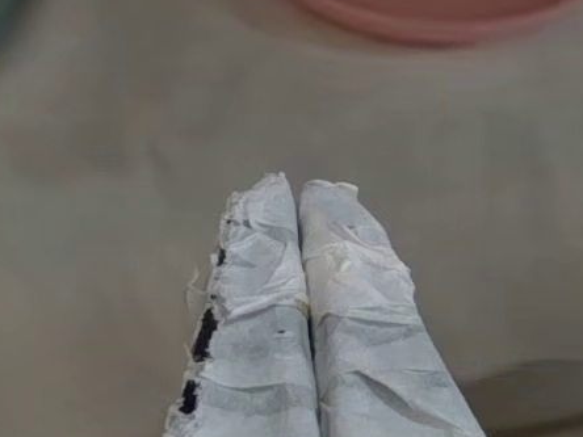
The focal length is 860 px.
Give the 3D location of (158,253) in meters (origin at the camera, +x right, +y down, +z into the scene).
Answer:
(-0.062, 0.017, 0.393)

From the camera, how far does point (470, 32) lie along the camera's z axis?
1.269ft

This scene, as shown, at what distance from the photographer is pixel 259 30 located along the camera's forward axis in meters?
0.398

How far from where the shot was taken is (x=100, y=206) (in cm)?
36.4

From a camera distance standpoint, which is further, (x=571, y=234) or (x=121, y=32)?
(x=571, y=234)

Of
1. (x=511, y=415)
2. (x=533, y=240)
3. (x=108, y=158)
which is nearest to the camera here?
(x=108, y=158)

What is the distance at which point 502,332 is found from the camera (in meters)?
0.505

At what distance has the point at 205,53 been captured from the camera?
0.391m

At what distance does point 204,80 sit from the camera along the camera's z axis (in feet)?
1.263

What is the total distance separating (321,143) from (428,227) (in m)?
0.081

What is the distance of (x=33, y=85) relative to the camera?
371 millimetres

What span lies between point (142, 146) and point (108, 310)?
89mm

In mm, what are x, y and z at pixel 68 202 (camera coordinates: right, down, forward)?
(-95, -7, 359)

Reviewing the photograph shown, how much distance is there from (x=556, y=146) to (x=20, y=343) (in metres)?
0.278

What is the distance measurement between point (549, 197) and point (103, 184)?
22.4 centimetres

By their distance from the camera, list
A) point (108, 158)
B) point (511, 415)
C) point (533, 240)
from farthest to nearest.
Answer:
point (511, 415), point (533, 240), point (108, 158)

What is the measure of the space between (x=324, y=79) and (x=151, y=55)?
79mm

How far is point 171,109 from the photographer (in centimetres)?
37.8

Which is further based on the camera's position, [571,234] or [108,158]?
[571,234]

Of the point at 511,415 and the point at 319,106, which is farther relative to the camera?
the point at 511,415

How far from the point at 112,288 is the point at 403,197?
0.146 metres

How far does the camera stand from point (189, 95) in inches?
15.02

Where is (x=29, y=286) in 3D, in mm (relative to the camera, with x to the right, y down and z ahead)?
(-121, 31, 383)
